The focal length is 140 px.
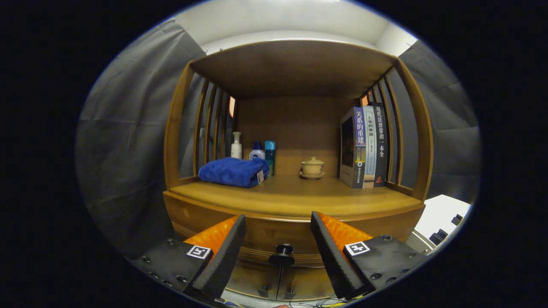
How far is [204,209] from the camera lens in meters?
0.200

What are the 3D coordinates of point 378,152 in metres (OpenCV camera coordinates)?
(0.275, -0.008, 0.299)

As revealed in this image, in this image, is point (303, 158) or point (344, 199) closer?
point (344, 199)

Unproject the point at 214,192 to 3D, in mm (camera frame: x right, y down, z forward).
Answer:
(-129, 94, 276)

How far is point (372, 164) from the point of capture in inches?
11.93

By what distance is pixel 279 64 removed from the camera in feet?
1.076

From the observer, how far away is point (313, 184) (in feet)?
1.270

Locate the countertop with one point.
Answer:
[290,197]

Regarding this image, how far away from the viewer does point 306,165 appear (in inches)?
17.99

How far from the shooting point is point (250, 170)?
34.9 cm

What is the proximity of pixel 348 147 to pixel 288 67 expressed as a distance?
33.1 cm

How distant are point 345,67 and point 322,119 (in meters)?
0.283

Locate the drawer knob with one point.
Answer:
(281, 255)

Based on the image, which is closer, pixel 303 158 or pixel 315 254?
pixel 315 254

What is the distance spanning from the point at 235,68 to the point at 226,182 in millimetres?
385

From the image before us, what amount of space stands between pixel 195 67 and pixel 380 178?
644 mm

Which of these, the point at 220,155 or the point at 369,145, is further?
the point at 220,155

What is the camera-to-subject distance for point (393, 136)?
10.94 inches

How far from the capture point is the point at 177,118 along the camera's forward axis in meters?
0.275
